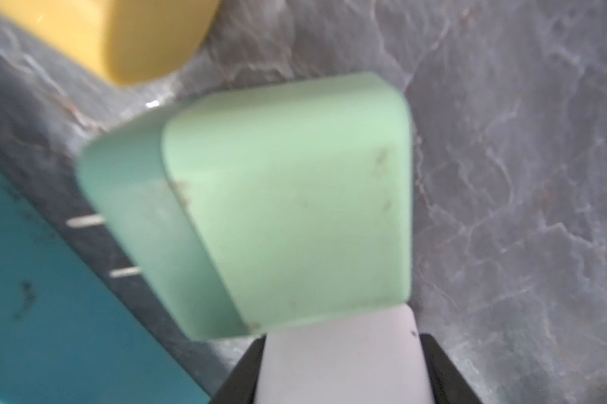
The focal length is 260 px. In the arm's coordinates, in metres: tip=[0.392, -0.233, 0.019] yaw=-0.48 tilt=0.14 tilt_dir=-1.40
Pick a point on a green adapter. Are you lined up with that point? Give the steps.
Green adapter: at (248, 190)
Going straight down, the gripper lands at: (334, 336)
Gap right in the image ≈ -0.013 m
Gap up in the image ≈ 0.077 m
Image right, in the arm's axes = (cos(yaw), sin(yaw)) = (cos(-0.48), sin(-0.48)) = (0.887, -0.462)
Image up, in the arm's axes = (-sin(yaw), cos(yaw)) = (0.462, 0.887)
Move = gap right × image right + gap up × image up = -0.013 × (0.887, -0.462) + 0.077 × (0.462, 0.887) = (0.024, 0.074) m
Goal = tip + move = (0.392, -0.233) + (0.024, 0.074) = (0.416, -0.159) m
Length of the move = √(0.024² + 0.074²) = 0.078 m
Lined up (within 0.02 m)? 0.078 ≥ 0.02, so no
